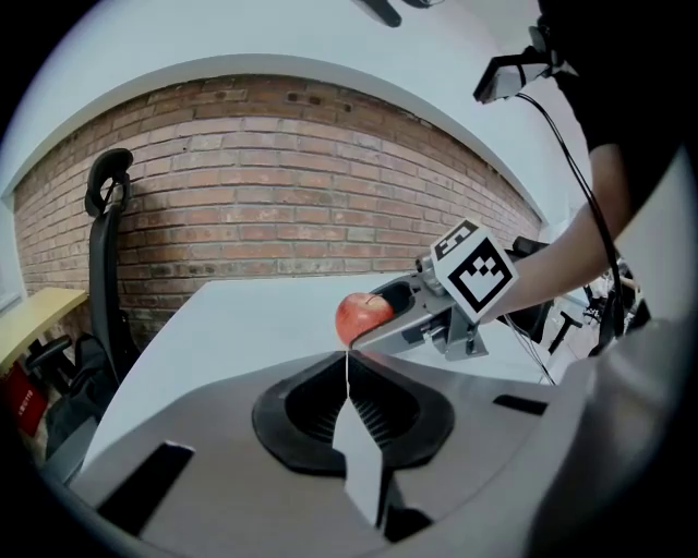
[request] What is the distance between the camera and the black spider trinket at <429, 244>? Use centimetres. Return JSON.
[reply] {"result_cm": null}
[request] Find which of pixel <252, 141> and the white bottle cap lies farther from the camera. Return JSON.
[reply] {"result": null}
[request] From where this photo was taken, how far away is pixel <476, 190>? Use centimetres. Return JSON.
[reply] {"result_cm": 77.0}
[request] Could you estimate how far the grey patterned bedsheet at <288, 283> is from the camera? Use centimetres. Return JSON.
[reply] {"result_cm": null}
